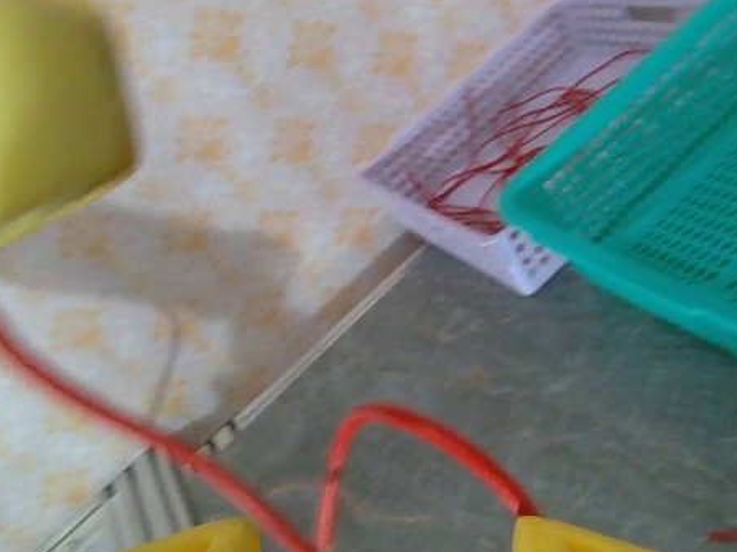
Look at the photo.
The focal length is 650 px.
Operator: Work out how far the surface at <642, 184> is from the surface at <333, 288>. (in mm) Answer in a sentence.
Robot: The Euclidean distance from the surface at <642, 184> to the surface at <333, 288> measures 358 millimeters.
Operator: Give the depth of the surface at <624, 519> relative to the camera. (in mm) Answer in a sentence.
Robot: Along the camera's viewing axis, the surface at <624, 519> is 389 millimeters out.
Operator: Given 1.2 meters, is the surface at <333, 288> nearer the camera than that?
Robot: yes
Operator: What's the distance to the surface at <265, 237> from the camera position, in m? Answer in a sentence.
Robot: Measured from the camera, the surface at <265, 237> is 0.691 meters away.
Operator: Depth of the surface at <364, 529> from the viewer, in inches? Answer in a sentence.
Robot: The camera is separated from the surface at <364, 529> by 19.2 inches.
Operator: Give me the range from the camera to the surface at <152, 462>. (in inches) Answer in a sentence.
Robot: In this image, the depth of the surface at <152, 462> is roughly 27.2 inches.
